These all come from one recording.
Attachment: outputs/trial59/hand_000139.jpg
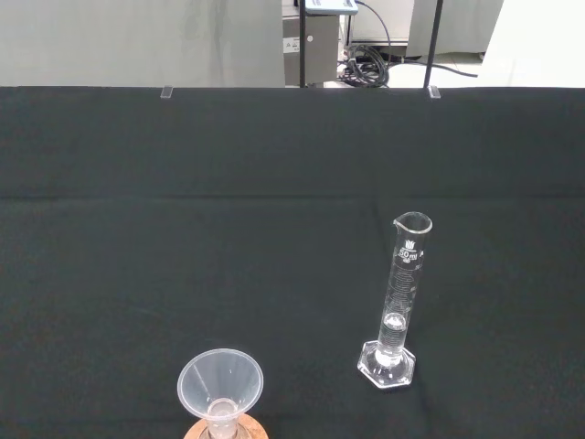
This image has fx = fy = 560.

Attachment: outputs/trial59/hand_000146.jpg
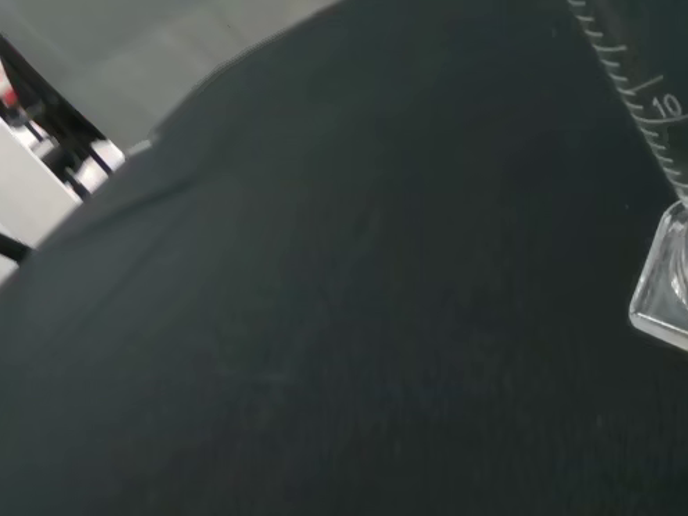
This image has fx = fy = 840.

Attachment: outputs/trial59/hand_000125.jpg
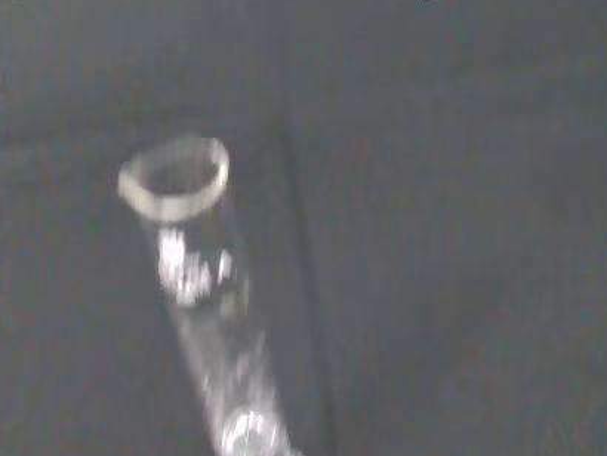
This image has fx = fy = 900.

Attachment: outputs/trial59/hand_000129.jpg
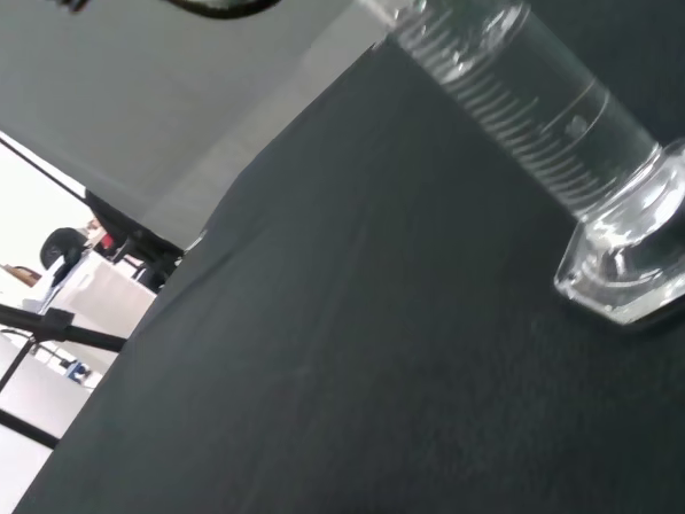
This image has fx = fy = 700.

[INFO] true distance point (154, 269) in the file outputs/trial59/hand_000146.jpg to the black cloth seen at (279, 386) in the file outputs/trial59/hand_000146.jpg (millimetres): 233
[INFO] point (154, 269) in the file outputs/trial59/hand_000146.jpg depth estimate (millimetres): 535
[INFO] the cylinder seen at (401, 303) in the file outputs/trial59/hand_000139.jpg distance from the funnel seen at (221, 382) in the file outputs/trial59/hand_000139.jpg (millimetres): 183
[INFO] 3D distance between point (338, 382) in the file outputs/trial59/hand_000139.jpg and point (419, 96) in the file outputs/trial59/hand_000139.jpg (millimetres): 652
